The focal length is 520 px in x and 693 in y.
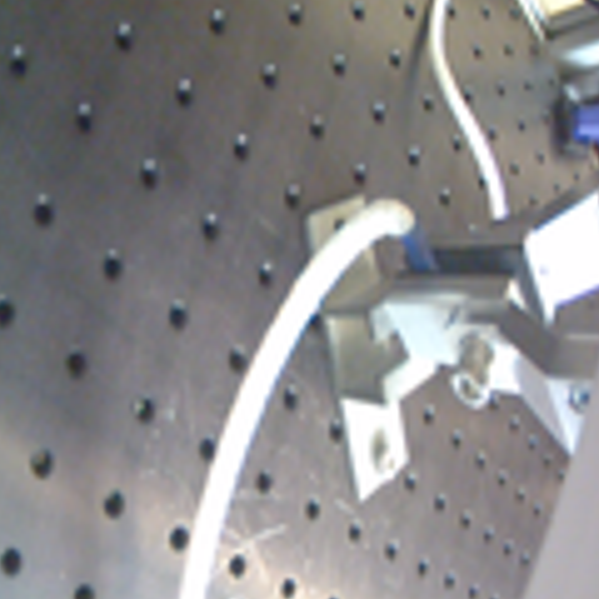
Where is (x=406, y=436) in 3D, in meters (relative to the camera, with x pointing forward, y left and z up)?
(0.226, -0.047, -0.046)

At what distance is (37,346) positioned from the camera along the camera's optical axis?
13.9cm

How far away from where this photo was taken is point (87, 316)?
0.484ft

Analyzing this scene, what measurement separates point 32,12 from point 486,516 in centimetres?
27.0

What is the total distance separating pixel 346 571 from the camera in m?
0.205

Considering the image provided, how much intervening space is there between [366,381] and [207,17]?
0.389ft

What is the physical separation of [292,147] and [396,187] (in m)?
0.056

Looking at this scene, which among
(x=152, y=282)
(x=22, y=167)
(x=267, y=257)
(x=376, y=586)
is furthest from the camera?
(x=376, y=586)

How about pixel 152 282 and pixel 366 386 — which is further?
pixel 366 386

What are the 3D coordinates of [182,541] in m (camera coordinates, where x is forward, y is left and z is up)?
(0.168, 0.040, -0.062)

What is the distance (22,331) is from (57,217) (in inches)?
1.07

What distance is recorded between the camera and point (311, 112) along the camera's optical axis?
0.648 ft

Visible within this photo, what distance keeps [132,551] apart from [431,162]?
18.0 centimetres

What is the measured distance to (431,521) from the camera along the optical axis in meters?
0.236

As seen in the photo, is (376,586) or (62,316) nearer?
(62,316)

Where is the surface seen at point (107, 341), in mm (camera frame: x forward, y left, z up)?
(151, 58, -10)

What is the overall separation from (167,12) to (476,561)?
0.246 meters

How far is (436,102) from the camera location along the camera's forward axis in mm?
242

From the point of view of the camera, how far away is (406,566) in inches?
8.90

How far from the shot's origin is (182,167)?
0.166 m

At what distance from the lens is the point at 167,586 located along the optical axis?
0.160 metres

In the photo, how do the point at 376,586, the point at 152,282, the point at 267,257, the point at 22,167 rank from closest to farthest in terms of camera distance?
the point at 22,167, the point at 152,282, the point at 267,257, the point at 376,586
